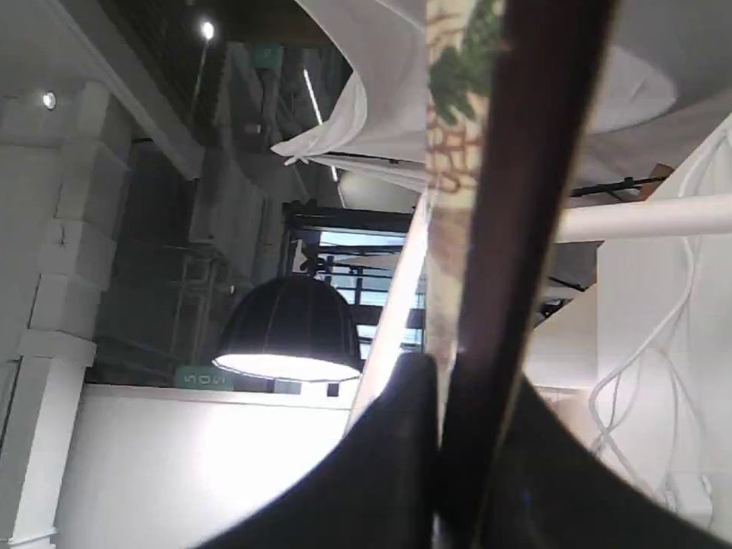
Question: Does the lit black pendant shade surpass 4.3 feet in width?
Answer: no

